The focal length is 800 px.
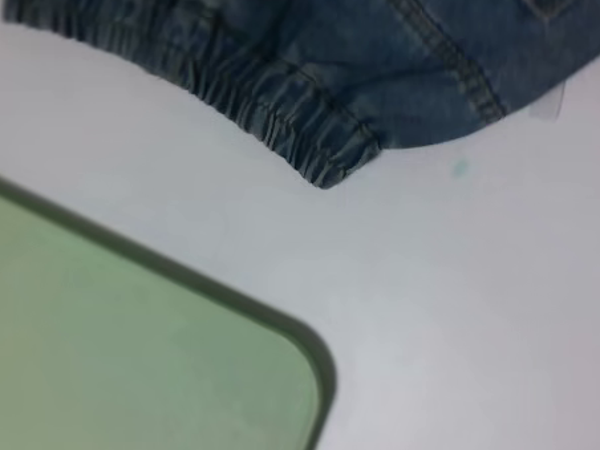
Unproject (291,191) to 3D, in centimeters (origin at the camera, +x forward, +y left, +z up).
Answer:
(43.0, 0.5, 1.8)

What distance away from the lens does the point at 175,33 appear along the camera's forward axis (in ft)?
1.384

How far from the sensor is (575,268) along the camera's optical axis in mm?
384

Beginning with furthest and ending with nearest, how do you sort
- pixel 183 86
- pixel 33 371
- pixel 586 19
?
pixel 33 371, pixel 183 86, pixel 586 19

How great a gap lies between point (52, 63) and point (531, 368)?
318mm

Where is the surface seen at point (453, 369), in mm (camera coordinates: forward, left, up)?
(406, -76, -72)

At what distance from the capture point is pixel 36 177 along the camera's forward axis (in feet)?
1.599

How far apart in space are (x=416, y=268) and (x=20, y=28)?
277 mm

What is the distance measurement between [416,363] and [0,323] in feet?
0.853

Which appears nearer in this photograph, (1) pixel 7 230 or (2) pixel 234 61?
(2) pixel 234 61

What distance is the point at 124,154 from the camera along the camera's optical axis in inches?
18.29

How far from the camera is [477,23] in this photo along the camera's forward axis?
38.7cm

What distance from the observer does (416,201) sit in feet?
1.336

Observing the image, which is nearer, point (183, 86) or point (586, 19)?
point (586, 19)

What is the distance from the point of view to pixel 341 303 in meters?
0.424

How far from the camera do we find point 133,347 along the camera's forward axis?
0.464 meters

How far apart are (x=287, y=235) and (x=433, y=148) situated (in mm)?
89

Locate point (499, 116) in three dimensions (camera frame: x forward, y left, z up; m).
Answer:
(0.381, -0.091, 0.050)

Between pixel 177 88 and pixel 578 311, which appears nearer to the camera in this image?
pixel 578 311

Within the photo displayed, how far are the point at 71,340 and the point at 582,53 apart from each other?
0.318m

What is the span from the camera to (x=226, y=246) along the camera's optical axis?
445 millimetres

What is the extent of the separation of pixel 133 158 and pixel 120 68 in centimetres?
5.2

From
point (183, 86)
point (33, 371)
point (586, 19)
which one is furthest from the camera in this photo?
point (33, 371)
